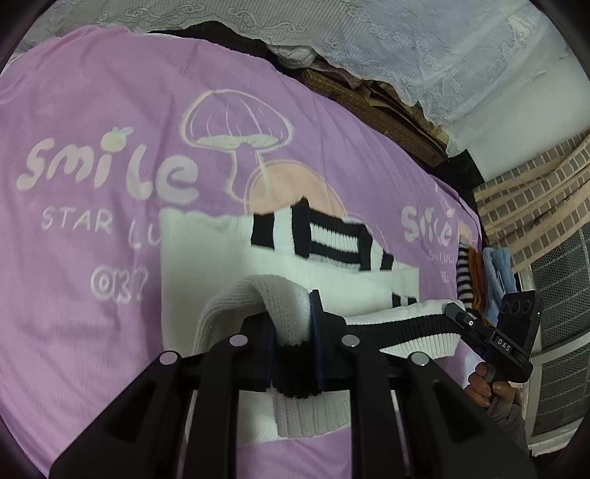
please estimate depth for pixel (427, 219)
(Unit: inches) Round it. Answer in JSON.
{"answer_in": 18}
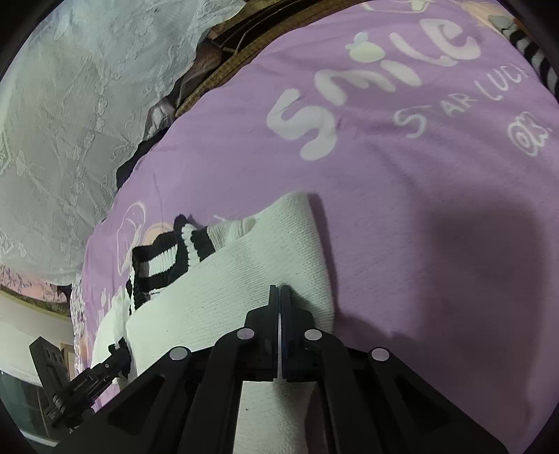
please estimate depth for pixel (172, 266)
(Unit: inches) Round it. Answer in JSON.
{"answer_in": 8}
